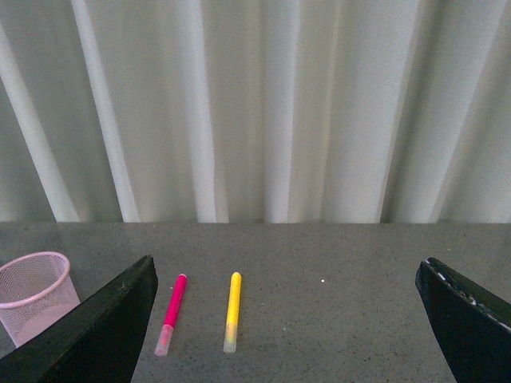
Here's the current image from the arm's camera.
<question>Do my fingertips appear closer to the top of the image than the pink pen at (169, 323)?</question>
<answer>yes</answer>
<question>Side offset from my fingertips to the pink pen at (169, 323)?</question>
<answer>left: 12.4 cm</answer>
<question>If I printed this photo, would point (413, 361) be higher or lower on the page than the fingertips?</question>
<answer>lower</answer>
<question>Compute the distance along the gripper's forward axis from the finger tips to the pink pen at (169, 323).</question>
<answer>approximately 20.4 cm</answer>
